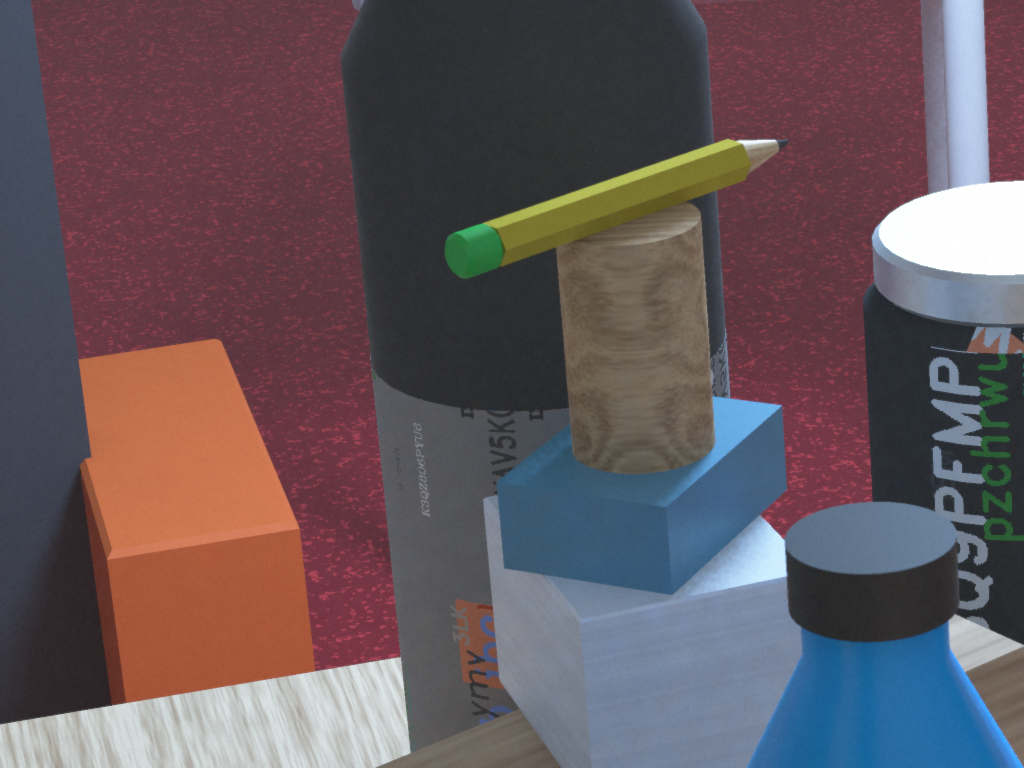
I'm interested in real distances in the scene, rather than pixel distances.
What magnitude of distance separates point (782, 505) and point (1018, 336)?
1807 millimetres

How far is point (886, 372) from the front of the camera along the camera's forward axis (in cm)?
100.4

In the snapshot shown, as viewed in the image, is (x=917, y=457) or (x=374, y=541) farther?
(x=374, y=541)

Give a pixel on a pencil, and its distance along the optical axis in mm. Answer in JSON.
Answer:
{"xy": [604, 205], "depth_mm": 808}

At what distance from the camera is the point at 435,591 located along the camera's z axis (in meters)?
0.919

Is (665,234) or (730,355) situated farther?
(730,355)

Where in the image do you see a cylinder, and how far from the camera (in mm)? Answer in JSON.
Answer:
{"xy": [638, 344], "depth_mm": 813}

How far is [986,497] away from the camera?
3.262 feet

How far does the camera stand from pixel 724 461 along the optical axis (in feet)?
2.723

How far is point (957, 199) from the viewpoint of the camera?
103.0 centimetres

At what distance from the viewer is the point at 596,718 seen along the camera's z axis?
0.816m

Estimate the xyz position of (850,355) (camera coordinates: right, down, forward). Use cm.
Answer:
(27.5, -2.3, 304.5)

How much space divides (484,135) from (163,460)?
1450 mm

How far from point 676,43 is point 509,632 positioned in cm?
14.3

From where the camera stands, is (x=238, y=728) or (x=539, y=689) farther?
(x=238, y=728)

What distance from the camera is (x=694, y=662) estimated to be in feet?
2.685

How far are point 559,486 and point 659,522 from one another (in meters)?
0.026

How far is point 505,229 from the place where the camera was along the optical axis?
2.603 feet

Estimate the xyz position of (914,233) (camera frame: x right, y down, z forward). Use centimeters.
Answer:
(10.8, -4.0, 100.8)
